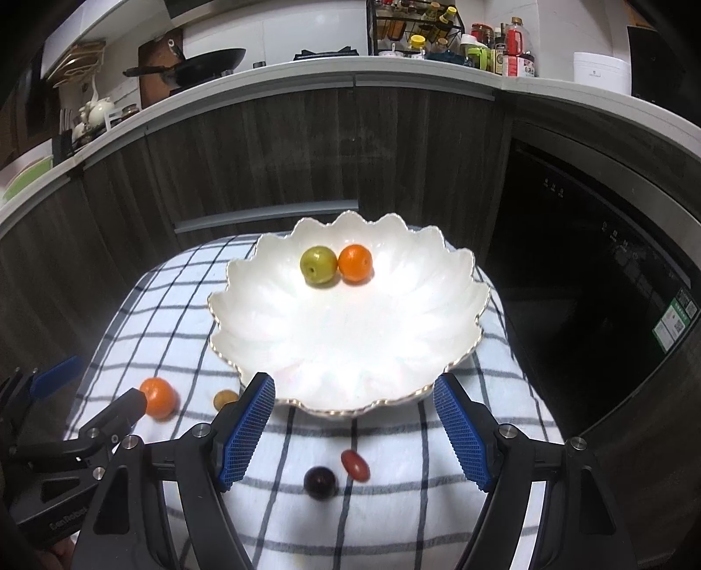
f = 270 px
Measured in real life, the narrower of the dark round fruit at <320, 479> and the green fruit at <317, 264> is the dark round fruit.
Considering only the image's vertical axis, the way the dark round fruit at <320, 479> lies from the white scalloped bowl at <341, 349> is down.
Toward the green fruit at <317, 264>, the dark round fruit at <320, 479> must move in the image in this vertical direction: up.
